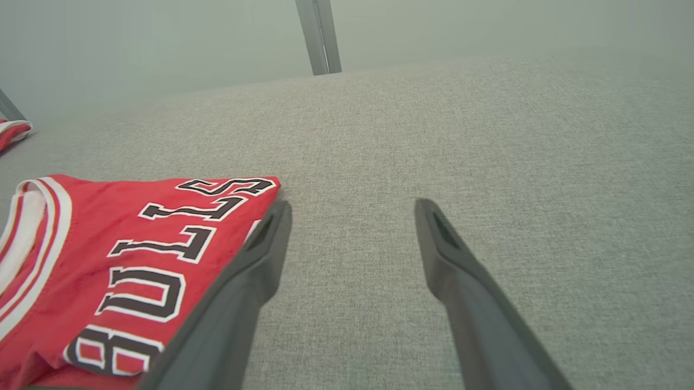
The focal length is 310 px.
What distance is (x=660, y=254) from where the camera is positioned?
17.5 cm

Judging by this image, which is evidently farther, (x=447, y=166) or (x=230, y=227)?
(x=447, y=166)

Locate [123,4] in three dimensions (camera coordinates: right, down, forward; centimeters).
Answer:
(-47.4, -40.5, 61.6)

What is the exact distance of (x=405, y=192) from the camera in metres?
0.231

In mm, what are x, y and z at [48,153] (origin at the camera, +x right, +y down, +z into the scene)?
(-388, -53, 380)

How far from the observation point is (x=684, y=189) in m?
0.202

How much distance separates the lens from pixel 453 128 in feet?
0.915

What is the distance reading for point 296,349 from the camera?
0.556ft

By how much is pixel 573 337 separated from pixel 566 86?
0.262m

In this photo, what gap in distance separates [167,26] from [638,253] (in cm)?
82.8

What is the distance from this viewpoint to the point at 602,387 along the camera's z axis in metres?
0.142

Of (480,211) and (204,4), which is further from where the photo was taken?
(204,4)

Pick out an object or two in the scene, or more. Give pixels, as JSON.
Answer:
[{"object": "jersey", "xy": [96, 273]}]

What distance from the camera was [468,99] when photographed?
31.3 cm

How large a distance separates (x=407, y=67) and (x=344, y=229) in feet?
0.886

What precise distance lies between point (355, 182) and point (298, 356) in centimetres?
12.9

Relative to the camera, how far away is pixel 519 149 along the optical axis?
24.6cm

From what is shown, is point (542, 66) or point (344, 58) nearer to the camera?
point (542, 66)
